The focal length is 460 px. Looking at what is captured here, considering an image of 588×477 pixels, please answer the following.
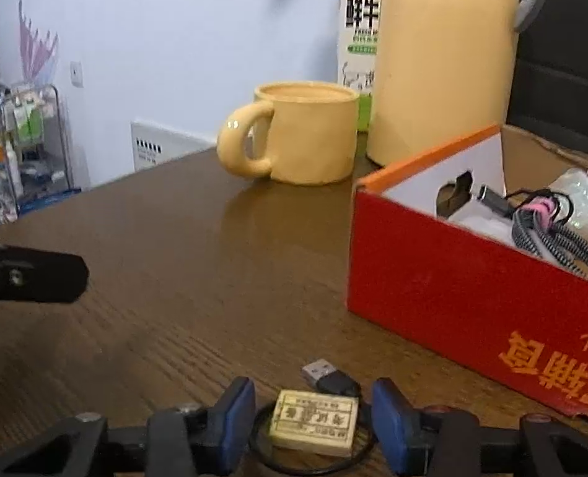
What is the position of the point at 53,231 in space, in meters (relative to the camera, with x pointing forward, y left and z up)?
(0.329, 0.189, 0.009)

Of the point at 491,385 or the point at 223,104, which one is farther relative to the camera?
the point at 223,104

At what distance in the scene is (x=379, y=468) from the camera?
0.158 metres

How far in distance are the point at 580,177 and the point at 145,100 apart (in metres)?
1.124

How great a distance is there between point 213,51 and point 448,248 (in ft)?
2.935

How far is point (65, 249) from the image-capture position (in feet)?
0.993

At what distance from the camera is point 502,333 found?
0.183m

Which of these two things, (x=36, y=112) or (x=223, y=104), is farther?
(x=36, y=112)

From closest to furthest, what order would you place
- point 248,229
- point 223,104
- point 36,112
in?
point 248,229 → point 223,104 → point 36,112

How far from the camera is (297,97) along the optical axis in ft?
1.447

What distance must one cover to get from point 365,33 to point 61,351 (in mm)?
472

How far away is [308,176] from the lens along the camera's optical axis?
1.319 feet

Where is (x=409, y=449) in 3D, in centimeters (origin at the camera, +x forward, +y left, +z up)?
(8.8, -2.4, -4.4)

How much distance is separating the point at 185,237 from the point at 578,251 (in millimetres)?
261

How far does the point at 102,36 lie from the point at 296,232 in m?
1.239

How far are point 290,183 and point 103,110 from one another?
1180 mm

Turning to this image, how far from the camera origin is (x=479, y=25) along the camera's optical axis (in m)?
0.354

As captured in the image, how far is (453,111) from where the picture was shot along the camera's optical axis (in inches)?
15.45

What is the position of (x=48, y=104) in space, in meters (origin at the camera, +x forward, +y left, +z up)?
(1.514, 0.927, 0.521)

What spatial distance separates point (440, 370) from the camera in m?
0.205

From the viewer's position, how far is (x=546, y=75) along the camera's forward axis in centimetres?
44.2

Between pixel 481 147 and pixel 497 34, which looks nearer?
pixel 481 147

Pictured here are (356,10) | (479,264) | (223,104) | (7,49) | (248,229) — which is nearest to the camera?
(479,264)
